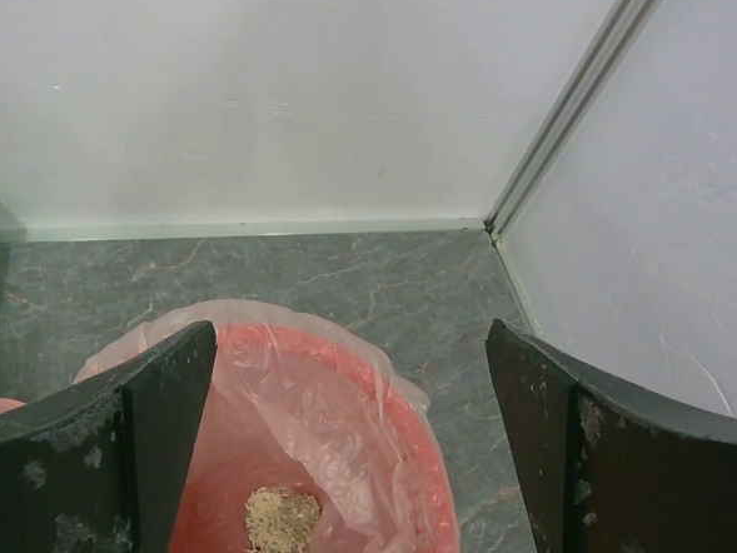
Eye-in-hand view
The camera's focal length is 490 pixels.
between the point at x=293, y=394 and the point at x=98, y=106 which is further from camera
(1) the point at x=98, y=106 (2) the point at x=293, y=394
(1)
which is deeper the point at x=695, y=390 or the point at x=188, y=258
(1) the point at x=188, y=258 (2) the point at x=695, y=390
(1)
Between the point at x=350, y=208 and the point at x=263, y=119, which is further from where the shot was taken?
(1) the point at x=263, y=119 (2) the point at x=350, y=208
(2)
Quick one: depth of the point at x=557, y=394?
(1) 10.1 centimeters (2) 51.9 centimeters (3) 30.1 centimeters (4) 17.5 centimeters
(1)
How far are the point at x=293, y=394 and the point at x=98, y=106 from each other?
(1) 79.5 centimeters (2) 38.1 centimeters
(2)
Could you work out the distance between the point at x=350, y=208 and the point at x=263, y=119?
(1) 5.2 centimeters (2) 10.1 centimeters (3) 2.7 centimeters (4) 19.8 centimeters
(4)
